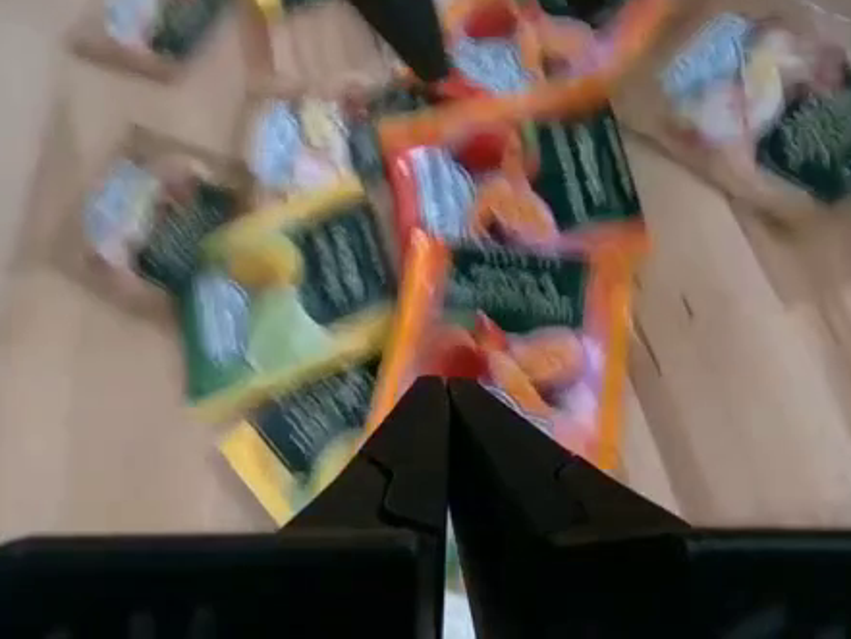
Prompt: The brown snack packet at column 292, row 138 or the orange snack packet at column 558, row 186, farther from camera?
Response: brown snack packet

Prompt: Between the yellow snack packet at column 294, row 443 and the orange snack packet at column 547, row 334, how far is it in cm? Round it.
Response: 8

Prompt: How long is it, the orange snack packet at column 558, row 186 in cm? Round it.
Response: 8

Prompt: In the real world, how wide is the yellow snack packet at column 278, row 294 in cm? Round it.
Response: 7

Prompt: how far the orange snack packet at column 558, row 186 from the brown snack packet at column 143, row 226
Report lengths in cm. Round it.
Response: 15

